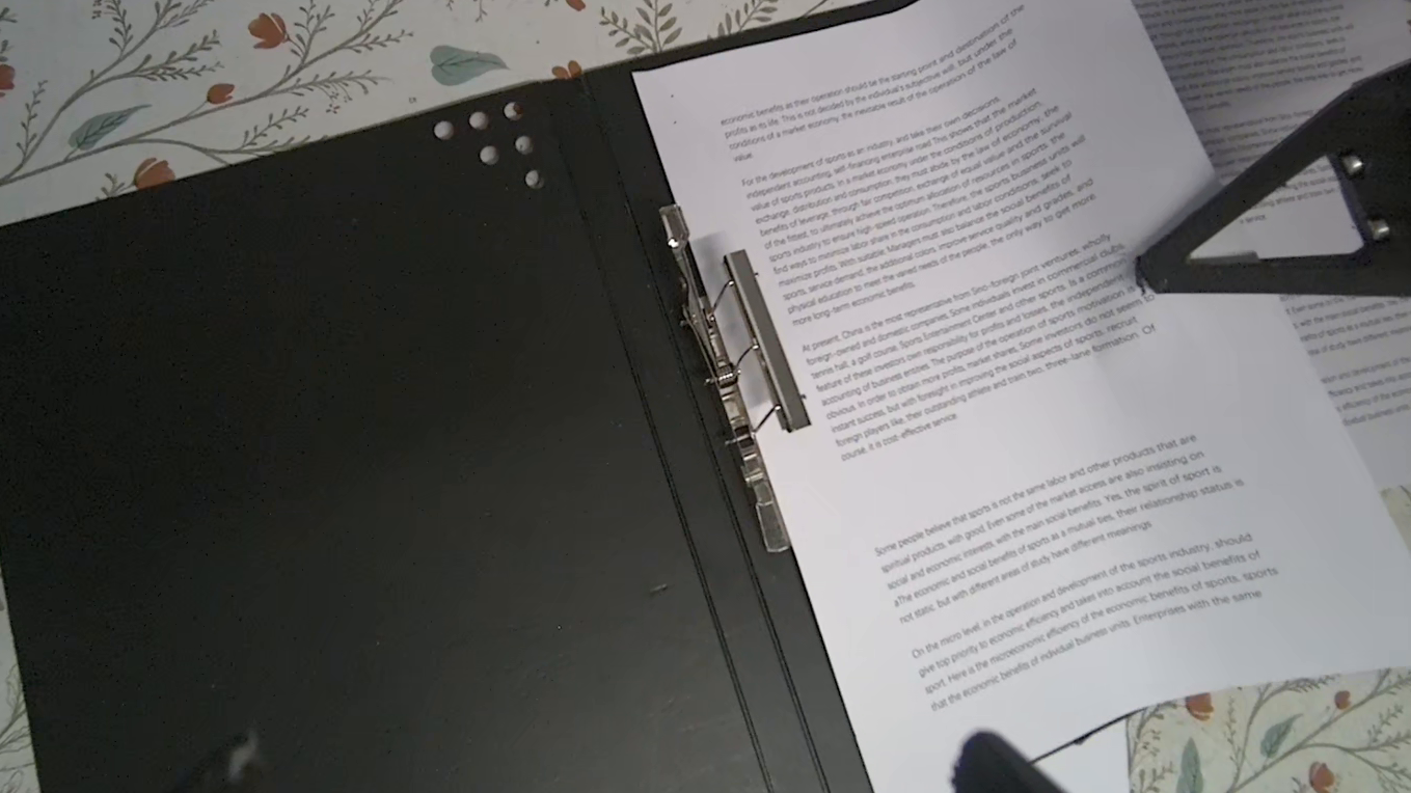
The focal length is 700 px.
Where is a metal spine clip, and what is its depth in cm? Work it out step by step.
Position in the image: (702, 308)
Endpoints: (711, 383), (785, 357)
Size in the image = √((785 − 711)² + (383 − 357)²) = 78 px
Real size ≈ 3.2 cm
Depth = focal length × real size ÷ size in the image = 700 × 3.2 ÷ 78 = 28.7 cm
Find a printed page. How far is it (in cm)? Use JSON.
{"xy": [1089, 524], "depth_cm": 29.2}
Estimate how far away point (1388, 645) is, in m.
0.297
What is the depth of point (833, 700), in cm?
26.7
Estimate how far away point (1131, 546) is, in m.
0.293
